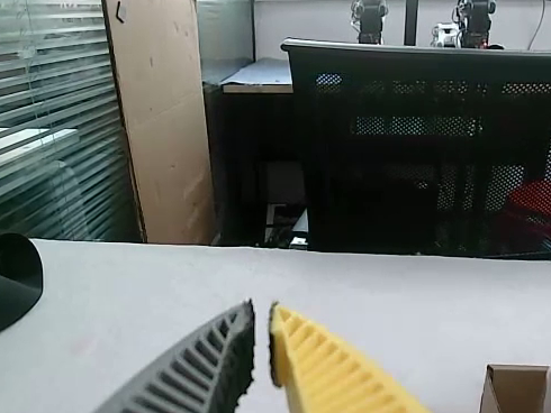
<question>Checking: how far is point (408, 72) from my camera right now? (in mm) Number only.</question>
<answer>606</answer>
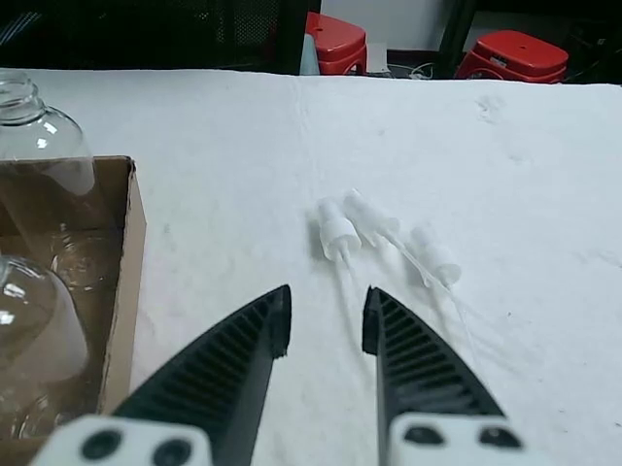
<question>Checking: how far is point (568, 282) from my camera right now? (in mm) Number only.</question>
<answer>316</answer>
